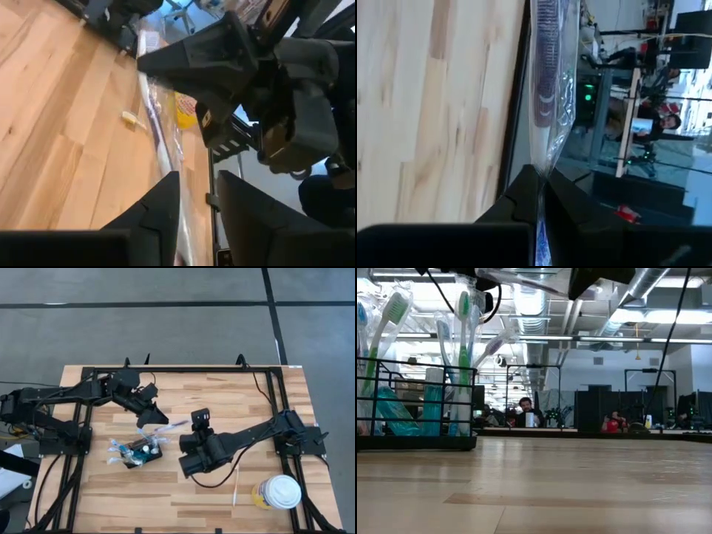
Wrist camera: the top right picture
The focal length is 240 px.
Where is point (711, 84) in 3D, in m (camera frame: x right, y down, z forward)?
(2.406, -0.660, 3.441)

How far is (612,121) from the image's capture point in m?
2.986

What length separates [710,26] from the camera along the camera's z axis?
9.232ft

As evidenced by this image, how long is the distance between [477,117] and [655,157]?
10.992ft

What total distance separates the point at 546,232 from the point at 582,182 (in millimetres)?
3790

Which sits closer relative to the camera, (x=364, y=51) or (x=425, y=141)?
(x=364, y=51)

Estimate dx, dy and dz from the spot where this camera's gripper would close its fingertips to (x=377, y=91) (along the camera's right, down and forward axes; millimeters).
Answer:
(-186, -67, 157)

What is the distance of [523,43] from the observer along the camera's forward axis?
52.8cm

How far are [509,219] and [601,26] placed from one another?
401.3 cm

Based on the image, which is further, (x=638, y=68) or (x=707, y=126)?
(x=707, y=126)

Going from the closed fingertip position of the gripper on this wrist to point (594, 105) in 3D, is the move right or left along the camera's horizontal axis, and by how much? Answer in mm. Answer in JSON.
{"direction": "right", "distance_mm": 658}

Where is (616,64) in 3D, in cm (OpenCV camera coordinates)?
(104.2, -87.1, 313.7)

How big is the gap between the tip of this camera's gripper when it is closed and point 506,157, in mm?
430

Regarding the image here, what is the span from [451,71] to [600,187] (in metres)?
3.676

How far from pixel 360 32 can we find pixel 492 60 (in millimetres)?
232

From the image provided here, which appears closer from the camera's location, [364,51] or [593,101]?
[364,51]

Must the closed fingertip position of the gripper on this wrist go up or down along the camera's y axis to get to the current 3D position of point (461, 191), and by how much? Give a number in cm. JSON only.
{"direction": "down", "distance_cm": 8.7}

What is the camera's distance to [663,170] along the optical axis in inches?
141.82

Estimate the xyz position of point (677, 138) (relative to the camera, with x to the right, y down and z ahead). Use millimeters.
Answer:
(1887, 64, 3313)

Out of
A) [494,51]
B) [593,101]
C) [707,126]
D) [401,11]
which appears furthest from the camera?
[707,126]

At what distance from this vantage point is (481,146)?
1.513ft

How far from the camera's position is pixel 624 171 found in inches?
108.87

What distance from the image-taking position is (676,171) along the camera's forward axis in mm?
3549

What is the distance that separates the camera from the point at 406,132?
1.017 feet

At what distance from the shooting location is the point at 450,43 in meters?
0.351

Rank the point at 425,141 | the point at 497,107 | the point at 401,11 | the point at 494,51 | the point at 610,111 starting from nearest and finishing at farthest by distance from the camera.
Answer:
the point at 401,11, the point at 425,141, the point at 494,51, the point at 497,107, the point at 610,111

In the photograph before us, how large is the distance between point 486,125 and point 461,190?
0.425ft
